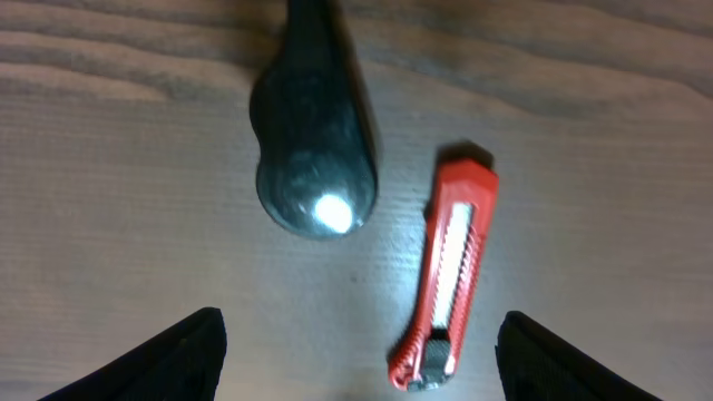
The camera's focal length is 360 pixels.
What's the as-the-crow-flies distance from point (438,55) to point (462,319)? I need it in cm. 12.7
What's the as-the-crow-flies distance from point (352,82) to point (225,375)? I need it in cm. 19.7
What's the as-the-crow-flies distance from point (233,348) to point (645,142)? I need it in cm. 22.8
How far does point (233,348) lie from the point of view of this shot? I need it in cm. 21.2
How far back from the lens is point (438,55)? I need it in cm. 12.7
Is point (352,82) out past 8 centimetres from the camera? Yes
